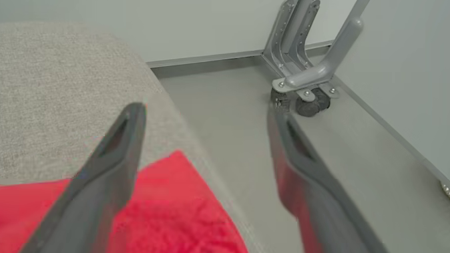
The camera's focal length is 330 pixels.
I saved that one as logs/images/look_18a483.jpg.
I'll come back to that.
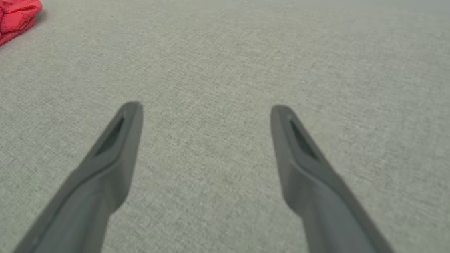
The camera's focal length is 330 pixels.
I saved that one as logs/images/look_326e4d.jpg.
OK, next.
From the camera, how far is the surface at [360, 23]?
Approximately 29.5 cm.

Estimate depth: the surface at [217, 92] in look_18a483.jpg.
Approximately 77.8 cm.

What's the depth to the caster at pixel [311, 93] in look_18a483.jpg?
Approximately 78.3 cm.

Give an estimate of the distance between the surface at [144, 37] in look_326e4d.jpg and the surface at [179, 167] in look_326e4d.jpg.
Approximately 17.6 cm.

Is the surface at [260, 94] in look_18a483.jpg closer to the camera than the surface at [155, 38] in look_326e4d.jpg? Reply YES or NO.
NO.

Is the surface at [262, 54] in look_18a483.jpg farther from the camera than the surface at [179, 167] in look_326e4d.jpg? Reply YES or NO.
YES.

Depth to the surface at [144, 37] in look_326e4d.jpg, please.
Approximately 31.8 cm.

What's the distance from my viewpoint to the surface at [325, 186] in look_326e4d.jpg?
Approximately 7.9 cm.

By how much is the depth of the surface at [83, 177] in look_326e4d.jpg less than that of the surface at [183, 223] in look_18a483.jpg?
12.8 cm.

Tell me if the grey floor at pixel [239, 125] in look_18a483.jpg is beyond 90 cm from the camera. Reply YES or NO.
NO.

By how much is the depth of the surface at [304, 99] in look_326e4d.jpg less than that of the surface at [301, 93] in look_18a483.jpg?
54.4 cm.

